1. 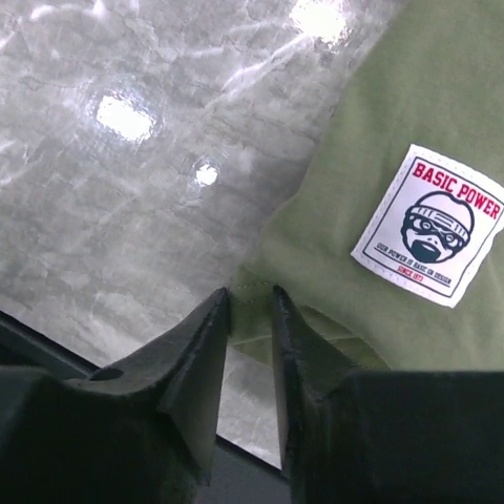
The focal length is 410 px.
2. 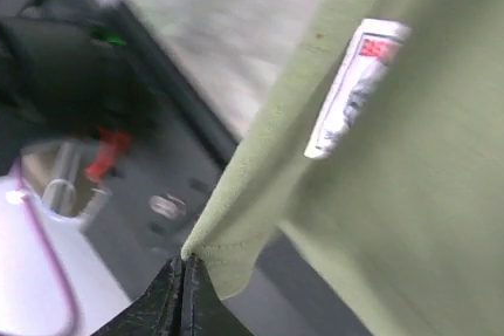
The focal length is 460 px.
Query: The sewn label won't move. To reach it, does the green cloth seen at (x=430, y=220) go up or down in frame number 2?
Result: up
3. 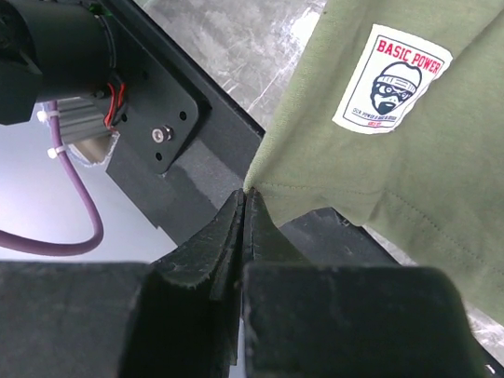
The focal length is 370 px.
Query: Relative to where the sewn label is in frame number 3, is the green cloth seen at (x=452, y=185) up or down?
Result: down
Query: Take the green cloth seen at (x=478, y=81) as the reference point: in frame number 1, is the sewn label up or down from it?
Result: down
